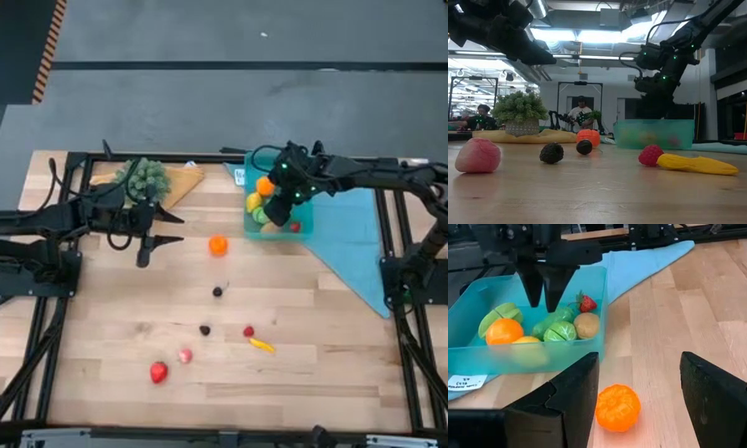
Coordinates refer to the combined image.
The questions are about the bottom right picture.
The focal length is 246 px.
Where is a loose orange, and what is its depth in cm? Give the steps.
Location: (617, 406)
Edge pixels: (614, 431), (622, 384)
Span in pixels = √((622 - 614)² + (431 - 384)²) = 48 px
Physical span ≈ 4.9 cm
Distance = focal length × physical span / span in pixels = 246 × 4.9 / 48 = 25.1 cm
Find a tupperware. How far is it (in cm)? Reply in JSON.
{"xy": [450, 337], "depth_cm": 37.5}
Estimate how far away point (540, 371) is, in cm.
35.1
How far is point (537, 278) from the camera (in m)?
0.368
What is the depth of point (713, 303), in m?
0.426
